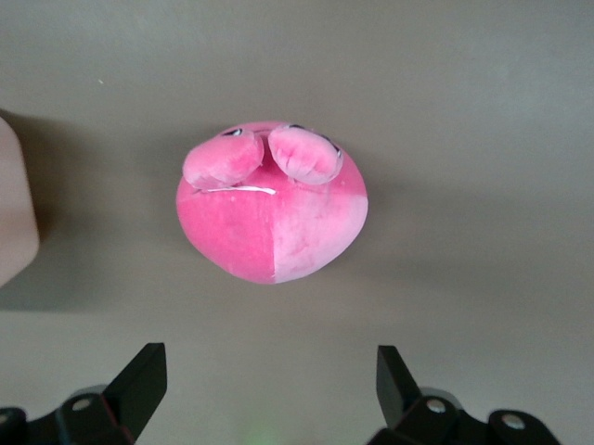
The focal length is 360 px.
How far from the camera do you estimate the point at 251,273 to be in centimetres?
33.3

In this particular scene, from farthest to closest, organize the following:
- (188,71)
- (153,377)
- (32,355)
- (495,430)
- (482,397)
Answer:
(482,397), (32,355), (188,71), (153,377), (495,430)

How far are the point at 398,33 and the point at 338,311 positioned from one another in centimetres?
33.9

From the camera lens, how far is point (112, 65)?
374mm

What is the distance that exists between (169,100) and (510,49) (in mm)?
370

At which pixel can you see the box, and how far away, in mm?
[14,205], 379 mm

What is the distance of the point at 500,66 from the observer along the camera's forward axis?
384 mm

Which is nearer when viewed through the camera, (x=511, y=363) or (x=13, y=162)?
(x=13, y=162)

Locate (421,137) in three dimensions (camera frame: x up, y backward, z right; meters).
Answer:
(0.098, -0.408, 0.139)

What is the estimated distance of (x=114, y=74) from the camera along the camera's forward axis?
0.377 meters

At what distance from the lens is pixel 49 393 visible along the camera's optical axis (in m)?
0.520

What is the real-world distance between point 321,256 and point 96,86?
0.300m

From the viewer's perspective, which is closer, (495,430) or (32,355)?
(495,430)

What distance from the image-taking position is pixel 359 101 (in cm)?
39.3

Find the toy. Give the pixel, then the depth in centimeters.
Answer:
[274, 205], 28.5 centimeters

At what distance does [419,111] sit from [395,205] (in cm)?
11.0

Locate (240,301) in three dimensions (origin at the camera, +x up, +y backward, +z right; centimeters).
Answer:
(-10.3, -47.5, -7.7)

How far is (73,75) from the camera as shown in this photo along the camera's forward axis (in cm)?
37.6

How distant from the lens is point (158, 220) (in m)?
0.433
